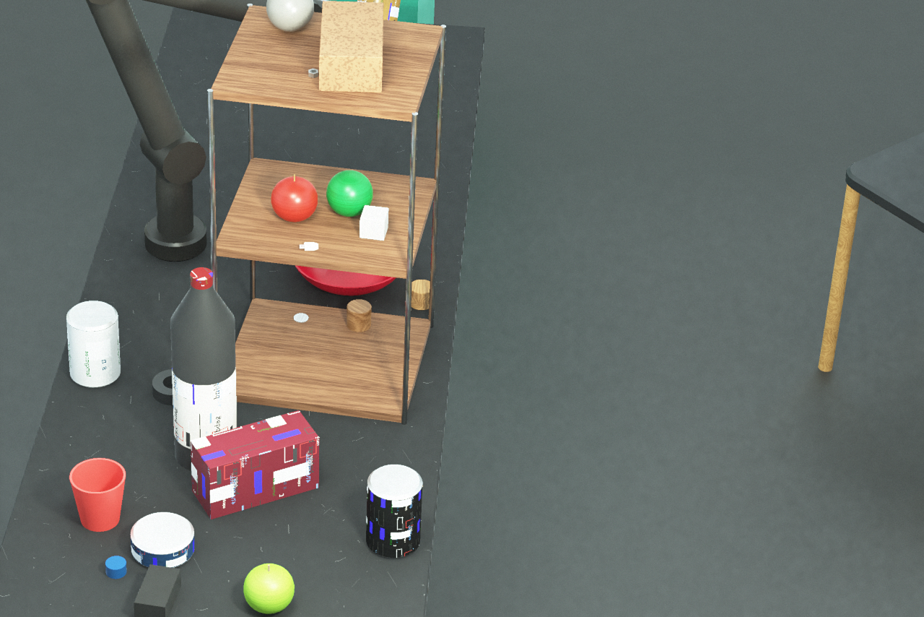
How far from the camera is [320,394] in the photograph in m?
3.592

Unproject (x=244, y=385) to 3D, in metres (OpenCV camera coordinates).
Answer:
(-0.319, 0.113, 3.602)

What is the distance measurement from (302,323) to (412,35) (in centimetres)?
53.2

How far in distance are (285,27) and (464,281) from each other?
1.716m

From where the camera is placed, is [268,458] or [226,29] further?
[226,29]

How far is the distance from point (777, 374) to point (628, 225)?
57.9 centimetres

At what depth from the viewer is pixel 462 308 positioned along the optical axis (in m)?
4.986

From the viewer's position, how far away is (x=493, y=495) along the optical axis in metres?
4.512

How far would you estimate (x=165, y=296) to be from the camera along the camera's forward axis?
379.7 cm

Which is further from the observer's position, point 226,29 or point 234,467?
point 226,29

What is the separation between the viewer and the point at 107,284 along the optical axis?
381.8cm

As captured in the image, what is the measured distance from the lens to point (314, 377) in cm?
362.4

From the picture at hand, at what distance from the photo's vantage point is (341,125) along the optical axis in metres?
4.230

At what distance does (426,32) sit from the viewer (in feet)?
11.295

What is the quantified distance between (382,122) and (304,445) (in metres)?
1.006

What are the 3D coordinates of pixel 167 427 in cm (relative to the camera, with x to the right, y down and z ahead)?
(-42.4, 17.1, 353.5)

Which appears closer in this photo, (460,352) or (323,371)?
(323,371)
